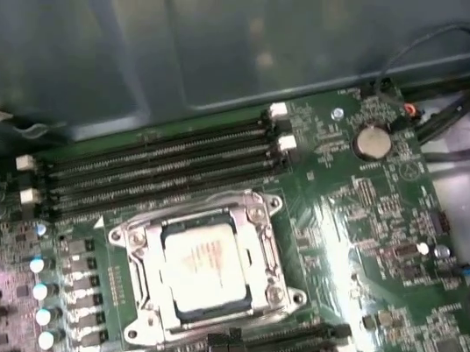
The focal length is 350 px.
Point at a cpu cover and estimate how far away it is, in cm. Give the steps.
Location: (252, 251)
Edges: (183, 202), (214, 325)
Apparent size = sqrt((214 - 183)^2 + (325 - 202)^2) = 127 px
True size: about 7.1 cm
Distance from the camera = focal length * true size / apparent size = 350 * 7.1 / 127 = 19.6 cm
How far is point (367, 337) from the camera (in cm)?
19.0
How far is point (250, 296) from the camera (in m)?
0.190
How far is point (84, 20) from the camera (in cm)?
12.7
